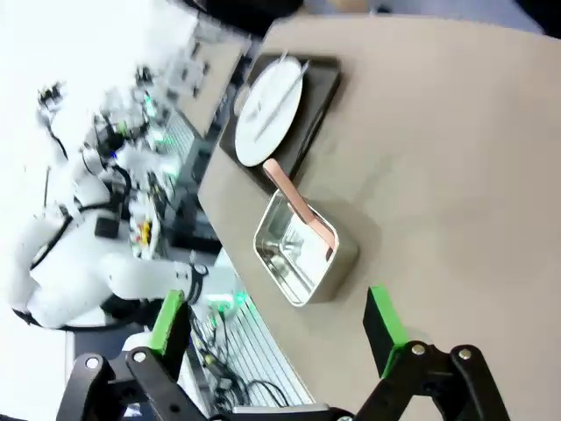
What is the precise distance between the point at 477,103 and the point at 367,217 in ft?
0.705

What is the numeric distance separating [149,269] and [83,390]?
0.771 meters

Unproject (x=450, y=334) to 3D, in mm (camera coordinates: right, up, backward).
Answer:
(184, -129, -298)

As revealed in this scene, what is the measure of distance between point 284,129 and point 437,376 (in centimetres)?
57.6

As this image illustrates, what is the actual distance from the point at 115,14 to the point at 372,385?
459.1 cm

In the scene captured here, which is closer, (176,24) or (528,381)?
(528,381)

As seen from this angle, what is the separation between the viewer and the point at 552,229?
230 mm

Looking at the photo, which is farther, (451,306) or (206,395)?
(206,395)

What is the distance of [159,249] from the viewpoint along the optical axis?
1.957 metres

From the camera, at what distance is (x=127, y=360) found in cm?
8.9

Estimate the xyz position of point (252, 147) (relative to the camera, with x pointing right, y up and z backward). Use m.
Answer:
(-0.066, 0.159, -0.727)

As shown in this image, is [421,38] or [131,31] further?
[131,31]

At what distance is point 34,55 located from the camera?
2.863m

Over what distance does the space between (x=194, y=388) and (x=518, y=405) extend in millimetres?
1015

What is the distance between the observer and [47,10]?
8.730 feet

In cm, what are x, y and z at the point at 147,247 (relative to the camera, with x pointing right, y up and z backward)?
(-88.4, -20.8, -197.5)

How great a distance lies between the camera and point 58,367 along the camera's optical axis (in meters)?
1.885

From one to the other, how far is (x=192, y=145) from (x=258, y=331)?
1.313 metres

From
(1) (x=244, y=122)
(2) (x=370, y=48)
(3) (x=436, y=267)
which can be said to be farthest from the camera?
(1) (x=244, y=122)

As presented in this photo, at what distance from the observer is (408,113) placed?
0.406 m

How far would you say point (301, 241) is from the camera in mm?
539

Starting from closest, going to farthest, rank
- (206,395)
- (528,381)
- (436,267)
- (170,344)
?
(170,344), (528,381), (436,267), (206,395)

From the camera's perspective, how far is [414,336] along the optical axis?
0.333 meters
